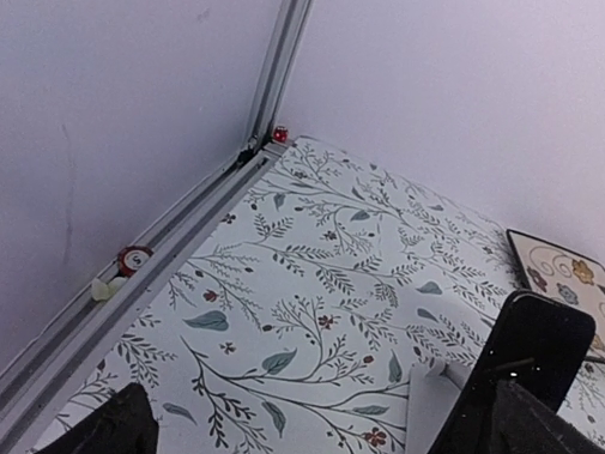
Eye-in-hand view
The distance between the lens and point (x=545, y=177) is 50 cm.
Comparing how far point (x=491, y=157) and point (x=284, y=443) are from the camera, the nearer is point (x=284, y=443).
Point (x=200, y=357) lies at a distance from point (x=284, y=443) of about 8 cm.
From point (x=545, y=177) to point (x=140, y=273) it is 52 cm.
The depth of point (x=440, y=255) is 45 cm.
